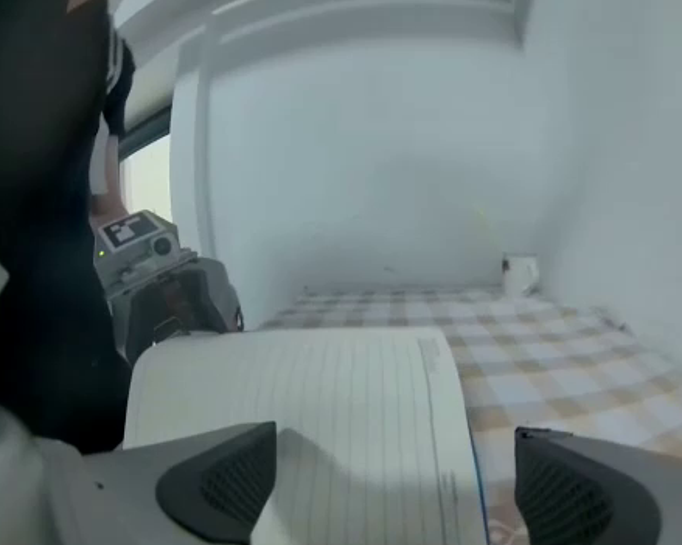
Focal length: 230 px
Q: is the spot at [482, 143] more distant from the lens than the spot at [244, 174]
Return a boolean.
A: false
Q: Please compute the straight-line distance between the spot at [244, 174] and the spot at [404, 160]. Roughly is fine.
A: I'd say 449 millimetres.
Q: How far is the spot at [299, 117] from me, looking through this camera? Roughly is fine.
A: It's about 619 millimetres away.
